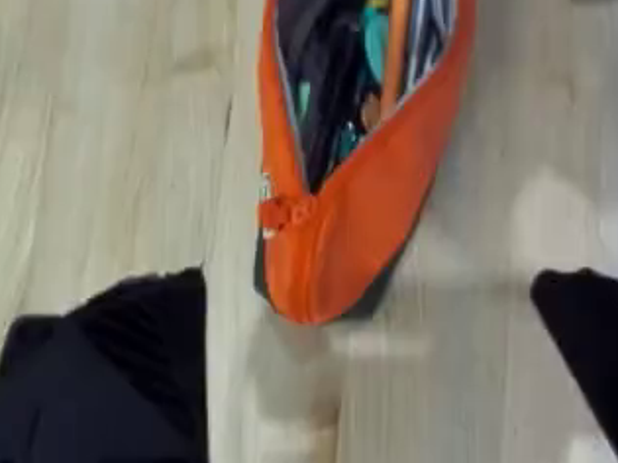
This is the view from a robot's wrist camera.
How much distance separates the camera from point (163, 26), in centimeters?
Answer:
About 50.1 centimeters
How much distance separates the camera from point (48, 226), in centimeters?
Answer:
About 49.1 centimeters
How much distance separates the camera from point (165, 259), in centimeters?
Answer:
About 47.2 centimeters
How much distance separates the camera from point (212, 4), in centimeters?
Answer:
About 49.7 centimeters
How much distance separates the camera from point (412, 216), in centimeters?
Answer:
About 41.4 centimeters
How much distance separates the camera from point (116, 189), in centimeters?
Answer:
About 48.7 centimeters
